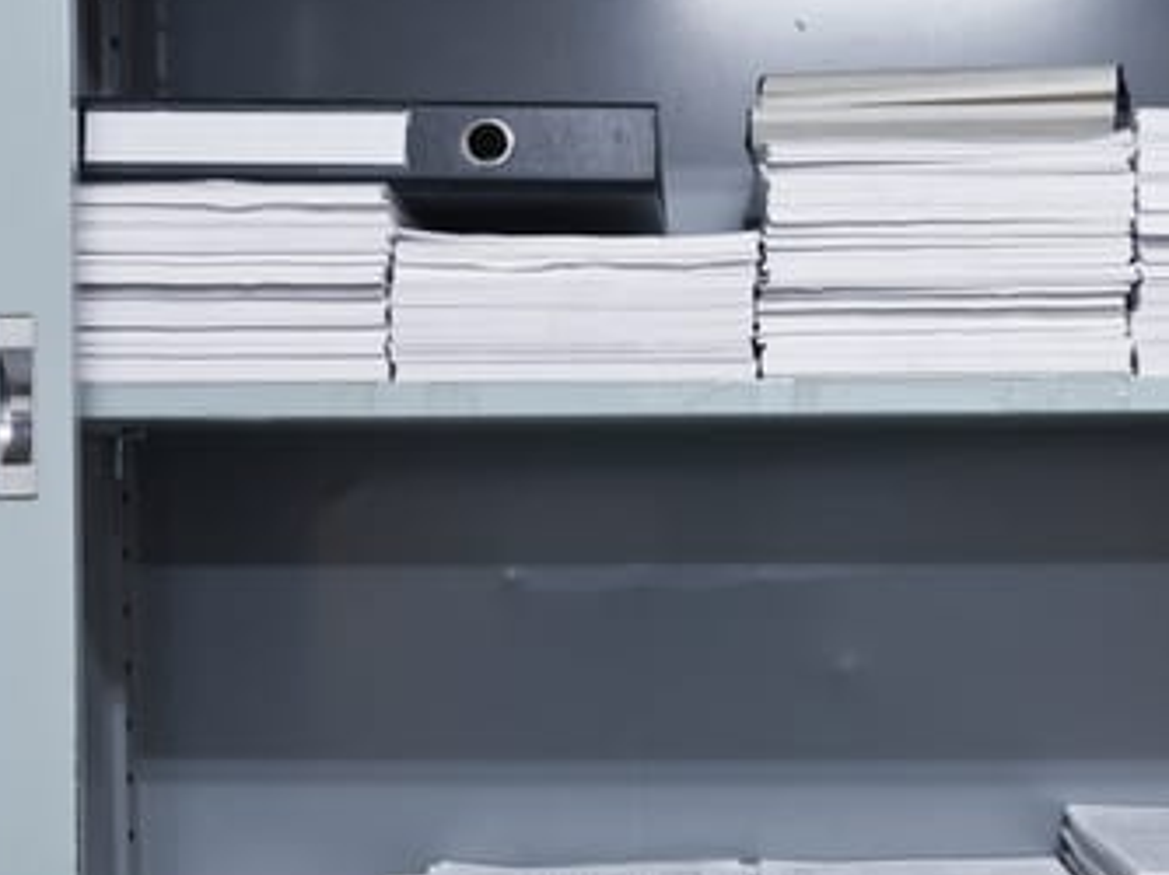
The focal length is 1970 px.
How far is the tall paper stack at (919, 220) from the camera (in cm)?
124.0
